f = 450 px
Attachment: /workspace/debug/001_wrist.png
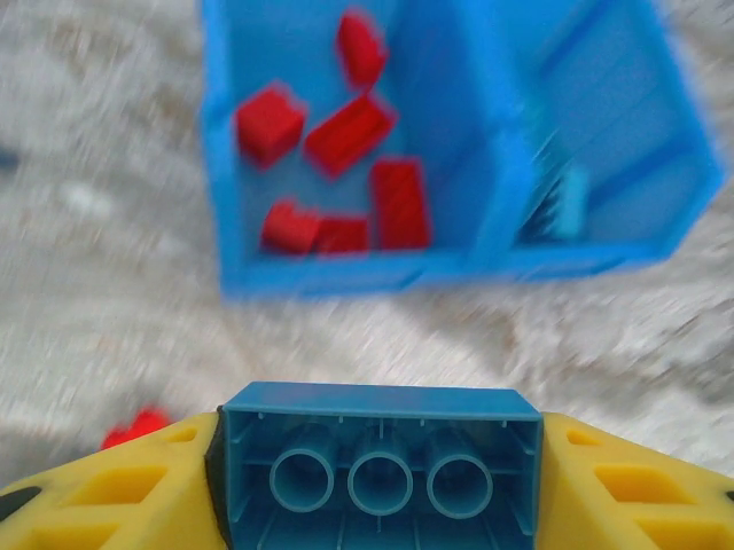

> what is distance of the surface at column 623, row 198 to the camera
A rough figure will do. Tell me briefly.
That's 13 inches.
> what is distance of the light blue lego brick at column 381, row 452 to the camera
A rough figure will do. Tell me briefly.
3 inches, roughly.
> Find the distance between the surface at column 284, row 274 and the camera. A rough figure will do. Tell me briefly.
About 9 inches.
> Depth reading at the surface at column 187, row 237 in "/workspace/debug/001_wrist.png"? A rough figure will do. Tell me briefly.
The depth is 11 inches.
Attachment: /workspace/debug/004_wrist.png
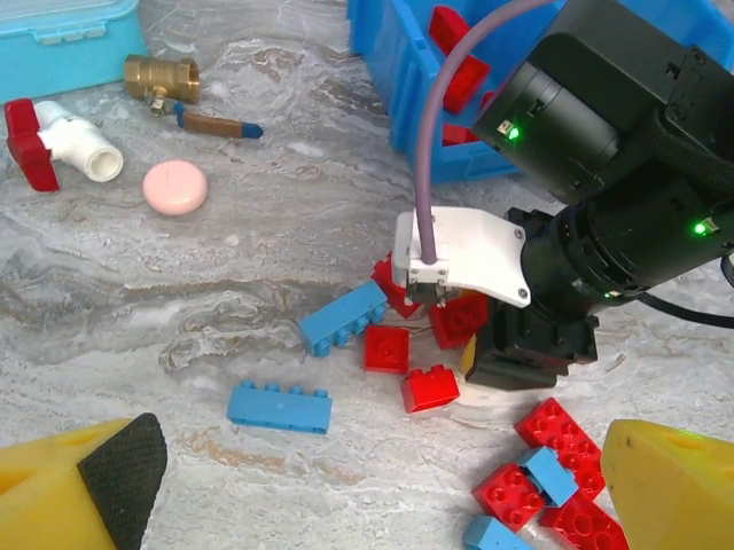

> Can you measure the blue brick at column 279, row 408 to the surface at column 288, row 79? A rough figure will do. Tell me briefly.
Estimated: 13 inches.
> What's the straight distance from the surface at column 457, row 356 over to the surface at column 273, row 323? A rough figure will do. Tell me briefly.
That's roughly 6 inches.
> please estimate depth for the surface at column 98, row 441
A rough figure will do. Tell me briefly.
I'd estimate 3 inches.
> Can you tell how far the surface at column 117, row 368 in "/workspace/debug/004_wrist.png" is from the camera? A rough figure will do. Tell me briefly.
Roughly 12 inches from the viewpoint.
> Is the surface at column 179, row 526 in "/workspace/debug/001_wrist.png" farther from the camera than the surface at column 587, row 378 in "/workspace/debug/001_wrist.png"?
Nope.
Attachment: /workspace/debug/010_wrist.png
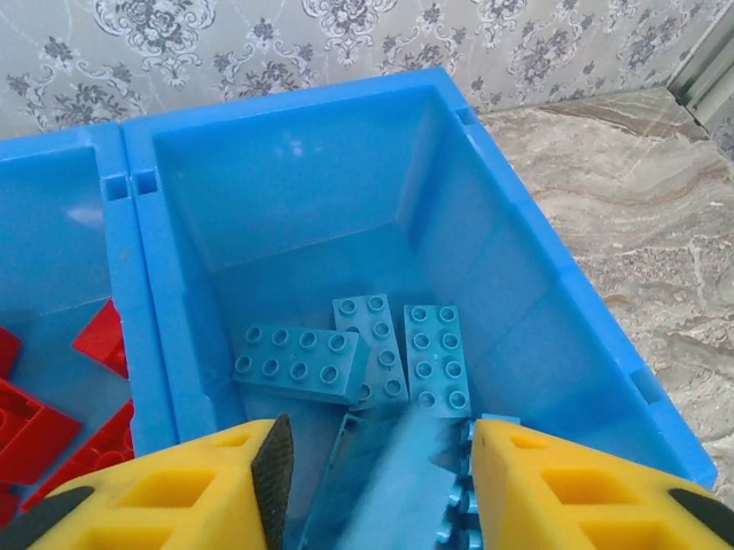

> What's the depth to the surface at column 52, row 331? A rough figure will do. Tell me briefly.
It's about 10 inches away.
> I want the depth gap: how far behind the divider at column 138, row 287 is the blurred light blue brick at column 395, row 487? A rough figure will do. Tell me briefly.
About 2 inches.
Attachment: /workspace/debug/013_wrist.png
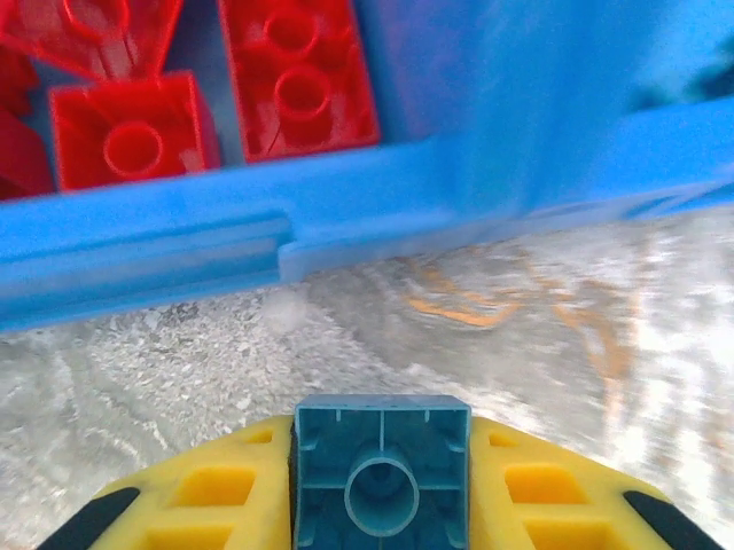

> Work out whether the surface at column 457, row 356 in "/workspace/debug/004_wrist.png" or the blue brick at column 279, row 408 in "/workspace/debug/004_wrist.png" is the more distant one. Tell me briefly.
The surface at column 457, row 356 in "/workspace/debug/004_wrist.png".
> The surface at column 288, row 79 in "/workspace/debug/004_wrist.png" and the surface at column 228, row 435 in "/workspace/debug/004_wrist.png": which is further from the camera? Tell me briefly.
Farther: the surface at column 288, row 79 in "/workspace/debug/004_wrist.png"
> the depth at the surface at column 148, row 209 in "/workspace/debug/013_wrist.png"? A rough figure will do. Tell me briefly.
Around 3 inches.
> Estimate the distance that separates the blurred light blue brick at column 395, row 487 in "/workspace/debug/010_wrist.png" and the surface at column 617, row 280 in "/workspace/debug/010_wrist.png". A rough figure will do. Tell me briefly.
8 inches
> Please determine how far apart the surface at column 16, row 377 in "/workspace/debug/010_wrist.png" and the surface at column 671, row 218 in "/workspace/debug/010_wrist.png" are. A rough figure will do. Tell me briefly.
The distance is about 17 inches.
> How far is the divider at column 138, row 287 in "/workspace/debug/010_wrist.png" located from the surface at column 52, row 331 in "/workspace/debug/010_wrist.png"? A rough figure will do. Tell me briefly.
5 inches or so.
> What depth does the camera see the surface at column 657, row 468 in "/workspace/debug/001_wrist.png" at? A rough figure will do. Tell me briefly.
3 inches or so.
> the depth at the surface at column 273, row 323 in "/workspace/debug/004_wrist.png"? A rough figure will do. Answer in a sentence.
The camera is 13 inches from the surface at column 273, row 323 in "/workspace/debug/004_wrist.png".
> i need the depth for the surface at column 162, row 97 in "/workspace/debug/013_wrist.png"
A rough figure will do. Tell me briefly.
Its depth is about 4 inches.
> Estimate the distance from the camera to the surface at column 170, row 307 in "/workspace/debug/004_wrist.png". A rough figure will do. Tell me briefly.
It's about 13 inches away.
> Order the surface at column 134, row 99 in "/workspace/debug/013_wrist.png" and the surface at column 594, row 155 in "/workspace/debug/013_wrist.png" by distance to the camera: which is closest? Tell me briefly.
That would be the surface at column 594, row 155 in "/workspace/debug/013_wrist.png".
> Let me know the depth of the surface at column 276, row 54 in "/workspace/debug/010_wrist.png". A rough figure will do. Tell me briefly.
Around 12 inches.
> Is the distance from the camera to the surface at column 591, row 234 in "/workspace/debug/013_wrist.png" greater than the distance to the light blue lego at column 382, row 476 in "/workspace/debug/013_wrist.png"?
Yep.
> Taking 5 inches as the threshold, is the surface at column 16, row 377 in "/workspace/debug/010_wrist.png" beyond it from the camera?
Yep.
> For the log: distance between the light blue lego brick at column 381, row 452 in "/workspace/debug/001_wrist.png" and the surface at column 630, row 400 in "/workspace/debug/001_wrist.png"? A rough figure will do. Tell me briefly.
Roughly 13 inches in a straight line.
